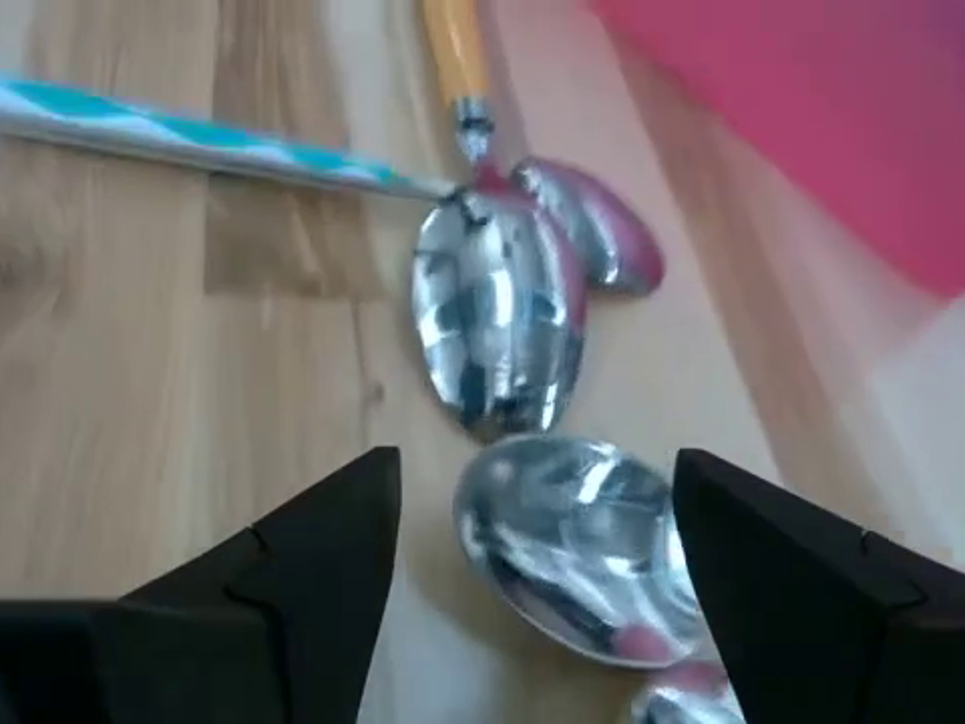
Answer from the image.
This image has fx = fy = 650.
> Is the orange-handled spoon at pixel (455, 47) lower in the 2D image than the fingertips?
Nope.
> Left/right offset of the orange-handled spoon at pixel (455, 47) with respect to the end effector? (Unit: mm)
Probably 18mm to the left.
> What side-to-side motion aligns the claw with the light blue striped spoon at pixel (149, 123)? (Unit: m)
0.085m to the left, roughly.
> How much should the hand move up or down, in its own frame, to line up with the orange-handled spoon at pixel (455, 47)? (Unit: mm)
Shift 77mm up.
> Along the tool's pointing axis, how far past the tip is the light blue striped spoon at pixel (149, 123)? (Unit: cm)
Roughly 5.9cm.
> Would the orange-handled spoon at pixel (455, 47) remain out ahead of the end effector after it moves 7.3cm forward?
yep
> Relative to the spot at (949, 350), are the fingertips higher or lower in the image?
In the image, the fingertips appear lower than the spot at (949, 350).
